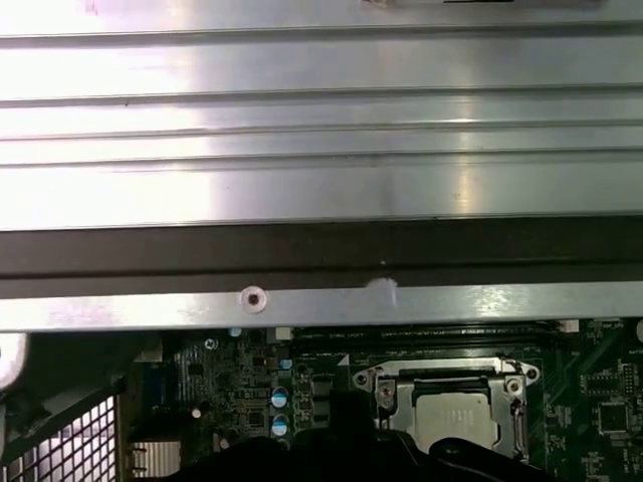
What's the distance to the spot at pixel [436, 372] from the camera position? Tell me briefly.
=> Depth: 215 millimetres.
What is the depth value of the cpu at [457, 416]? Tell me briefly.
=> 209 millimetres or so.
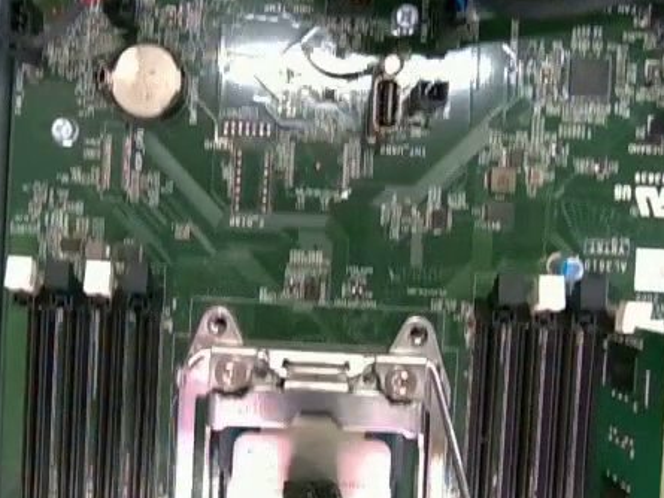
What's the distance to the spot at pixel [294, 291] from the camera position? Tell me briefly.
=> Depth: 166 millimetres.
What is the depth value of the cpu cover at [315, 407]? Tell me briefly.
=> 159 millimetres or so.
